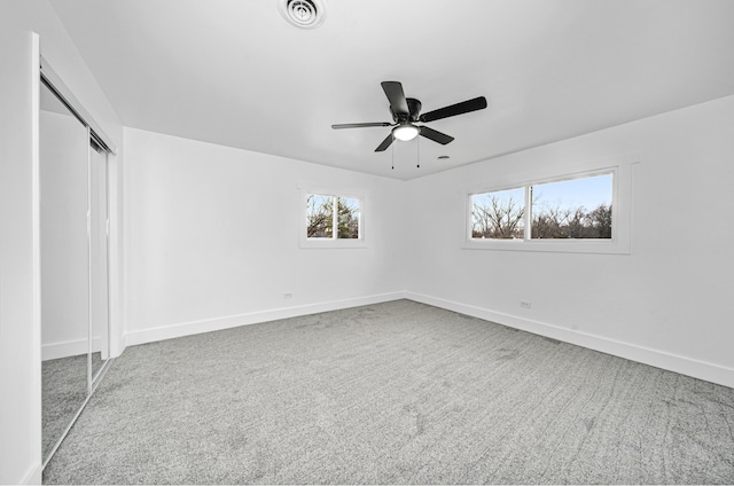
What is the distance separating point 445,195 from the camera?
4.91 metres

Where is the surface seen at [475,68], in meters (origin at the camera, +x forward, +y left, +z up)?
(1.99, -0.76, 1.23)

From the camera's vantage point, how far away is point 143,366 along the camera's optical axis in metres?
2.64

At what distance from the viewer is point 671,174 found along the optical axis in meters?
2.65

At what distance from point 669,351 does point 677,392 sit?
58 centimetres

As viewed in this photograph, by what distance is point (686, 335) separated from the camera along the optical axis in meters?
2.58

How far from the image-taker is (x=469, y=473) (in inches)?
57.3

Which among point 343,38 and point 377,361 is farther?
point 377,361

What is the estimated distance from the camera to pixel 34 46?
52.5 inches

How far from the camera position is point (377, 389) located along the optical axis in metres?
2.27

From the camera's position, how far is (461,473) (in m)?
1.45

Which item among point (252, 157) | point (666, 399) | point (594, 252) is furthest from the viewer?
point (252, 157)

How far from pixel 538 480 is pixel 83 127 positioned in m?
3.59

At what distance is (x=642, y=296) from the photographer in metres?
2.83

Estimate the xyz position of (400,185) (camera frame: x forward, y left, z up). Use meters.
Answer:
(5.65, -0.68, 1.16)

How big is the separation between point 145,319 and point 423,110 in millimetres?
3812

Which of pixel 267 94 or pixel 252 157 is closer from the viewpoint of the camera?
pixel 267 94

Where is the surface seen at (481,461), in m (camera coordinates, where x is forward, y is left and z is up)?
(1.54, -0.62, -1.19)

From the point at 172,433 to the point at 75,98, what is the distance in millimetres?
2209

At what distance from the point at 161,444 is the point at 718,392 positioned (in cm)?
405

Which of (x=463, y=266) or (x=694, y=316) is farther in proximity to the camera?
(x=463, y=266)

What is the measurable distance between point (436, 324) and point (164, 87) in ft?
12.9

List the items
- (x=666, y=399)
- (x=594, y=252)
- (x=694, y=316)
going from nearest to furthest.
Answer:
(x=666, y=399) < (x=694, y=316) < (x=594, y=252)
